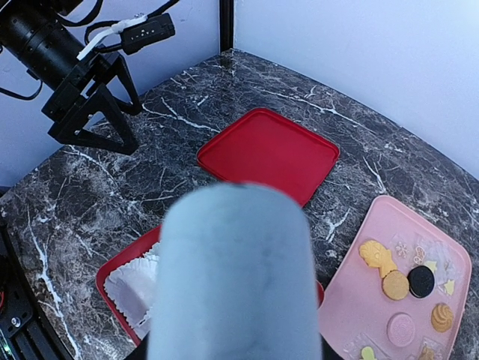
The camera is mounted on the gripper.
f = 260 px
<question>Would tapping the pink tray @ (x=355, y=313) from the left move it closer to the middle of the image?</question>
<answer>No</answer>
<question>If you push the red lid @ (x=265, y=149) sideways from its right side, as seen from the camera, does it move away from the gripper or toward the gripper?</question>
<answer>Toward the gripper</answer>
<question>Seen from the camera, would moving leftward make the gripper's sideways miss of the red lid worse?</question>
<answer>Yes</answer>
